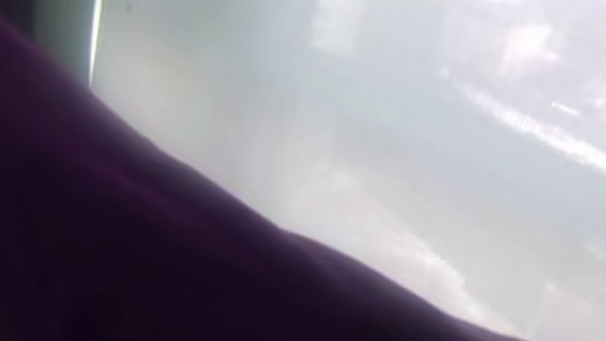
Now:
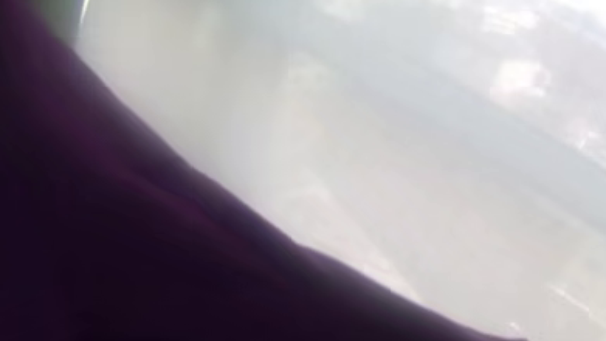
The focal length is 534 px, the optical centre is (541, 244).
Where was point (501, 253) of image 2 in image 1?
[513, 261]
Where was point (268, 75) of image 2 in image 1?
[280, 117]
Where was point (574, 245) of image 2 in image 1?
[577, 250]
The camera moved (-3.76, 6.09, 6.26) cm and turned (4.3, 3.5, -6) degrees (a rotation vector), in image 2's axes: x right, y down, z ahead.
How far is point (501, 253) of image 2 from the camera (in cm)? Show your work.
Same point in image 1: (513, 261)
Lens distortion: small
Corrected for the turn = (513, 261) rotated by (-4.3, -3.5, 6) degrees = (476, 297)
Parallax in y = 297 - 253 = 44 px
Pixels from centre = 297 - 244 = 53 px
Depth = (focal length * move down - pixels from centre * move ahead) / parallax = (534 * 6.09 - 53 * 6.26) / 44 = (3252.06 - 331.78) / 44 = 2920.28 / 44 = 66.4 cm
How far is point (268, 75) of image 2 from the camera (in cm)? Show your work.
Same point in image 1: (280, 117)
Lens distortion: too large to triangulate
Estimated depth: about 69.1 cm
